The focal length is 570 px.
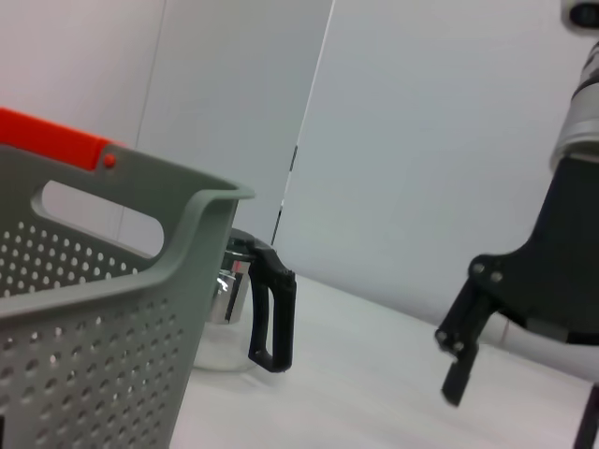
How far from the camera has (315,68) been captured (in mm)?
893

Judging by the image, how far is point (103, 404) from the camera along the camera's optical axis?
24.2cm

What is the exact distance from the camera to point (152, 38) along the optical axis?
1.877ft

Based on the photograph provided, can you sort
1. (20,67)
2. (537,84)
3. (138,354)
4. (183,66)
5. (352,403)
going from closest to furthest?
(138,354)
(20,67)
(352,403)
(183,66)
(537,84)

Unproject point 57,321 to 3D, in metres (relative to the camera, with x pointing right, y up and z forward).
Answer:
(-0.081, -0.032, 0.199)

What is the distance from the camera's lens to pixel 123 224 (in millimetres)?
606

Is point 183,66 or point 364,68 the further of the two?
point 364,68

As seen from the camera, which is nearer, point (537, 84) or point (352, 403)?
point (352, 403)

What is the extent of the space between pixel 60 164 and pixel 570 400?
630 mm

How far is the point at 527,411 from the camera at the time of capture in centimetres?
62.4

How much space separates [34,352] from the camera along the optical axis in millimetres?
195

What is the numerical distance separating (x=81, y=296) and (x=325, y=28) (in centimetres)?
76.5

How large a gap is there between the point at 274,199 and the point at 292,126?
0.400ft

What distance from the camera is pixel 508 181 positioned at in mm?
827

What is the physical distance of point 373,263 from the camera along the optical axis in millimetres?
907

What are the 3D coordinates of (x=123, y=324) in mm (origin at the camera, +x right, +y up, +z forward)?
(-69, -39, 235)

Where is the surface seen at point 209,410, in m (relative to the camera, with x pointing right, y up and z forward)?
(-0.066, -0.145, 0.458)

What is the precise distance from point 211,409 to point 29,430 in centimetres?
26.5

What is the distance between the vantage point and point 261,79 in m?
0.79

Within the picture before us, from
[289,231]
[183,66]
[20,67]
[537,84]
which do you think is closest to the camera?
[20,67]

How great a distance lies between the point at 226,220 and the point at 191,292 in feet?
0.13

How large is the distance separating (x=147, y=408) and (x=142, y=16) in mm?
407

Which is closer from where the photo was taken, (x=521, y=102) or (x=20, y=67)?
(x=20, y=67)
